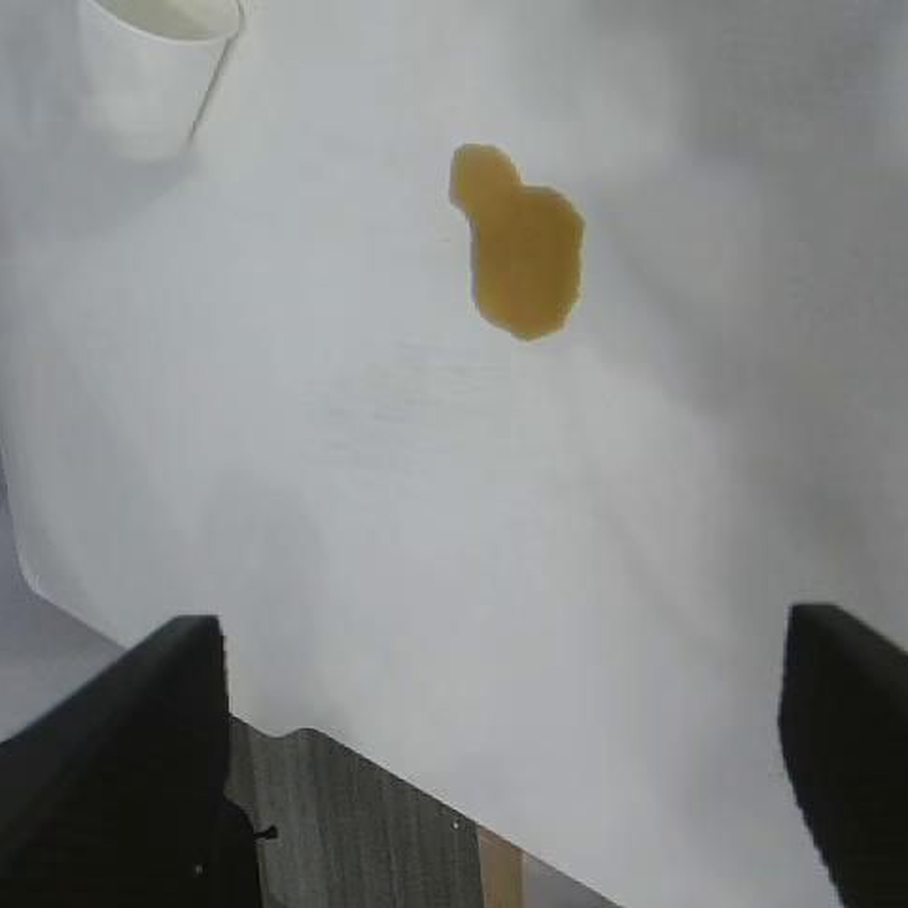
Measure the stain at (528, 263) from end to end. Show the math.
True span ≈ 7.0 cm
Edges: (501, 149), (546, 335)
Apparent span = √((546 - 501)² + (335 - 149)²) = 191 px
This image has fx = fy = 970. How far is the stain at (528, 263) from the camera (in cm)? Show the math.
Distance = focal length · true span / apparent span = 970 · 7.0 / 191 = 35.5 cm
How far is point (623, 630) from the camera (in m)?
0.351
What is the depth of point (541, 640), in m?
0.379
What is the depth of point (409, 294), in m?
0.397
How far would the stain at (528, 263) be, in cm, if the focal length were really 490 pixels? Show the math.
Distance = focal length · true span / apparent span = 490 · 7.0 / 191 = 18.0 cm
